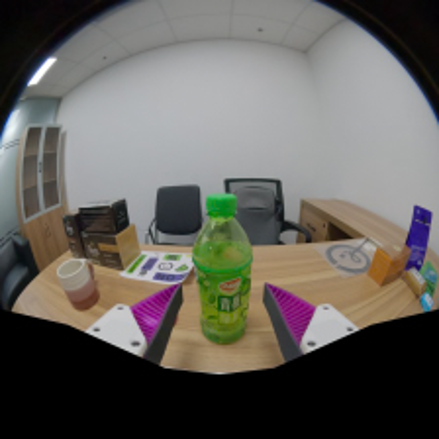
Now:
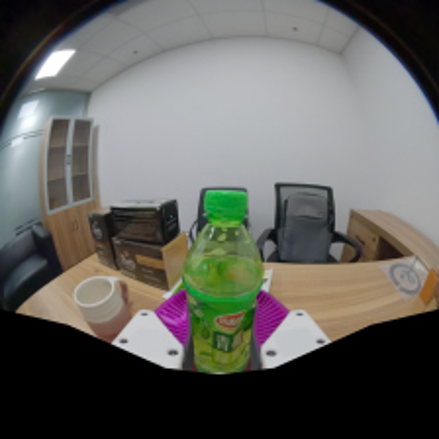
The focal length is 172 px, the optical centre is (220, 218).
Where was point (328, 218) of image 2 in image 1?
[275, 208]
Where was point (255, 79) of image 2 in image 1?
[212, 83]
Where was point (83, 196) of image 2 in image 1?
[53, 203]
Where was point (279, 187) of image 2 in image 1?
[228, 182]
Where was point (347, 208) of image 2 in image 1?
[298, 198]
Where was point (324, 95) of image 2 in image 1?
[279, 94]
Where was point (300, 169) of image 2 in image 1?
[252, 165]
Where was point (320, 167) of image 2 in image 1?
[271, 162]
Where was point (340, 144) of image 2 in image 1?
[291, 139]
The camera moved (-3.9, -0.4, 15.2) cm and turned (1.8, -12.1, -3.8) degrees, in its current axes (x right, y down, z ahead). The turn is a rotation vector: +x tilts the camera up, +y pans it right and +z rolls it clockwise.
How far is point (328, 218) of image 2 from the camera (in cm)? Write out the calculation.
Match in image 1: (275, 208)
Lens distortion: too large to triangulate
Estimated depth ≈ 92.3 cm
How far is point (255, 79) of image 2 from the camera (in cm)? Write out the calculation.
Match in image 1: (212, 83)
Lens distortion: too large to triangulate
Estimated depth ≈ 114.4 cm
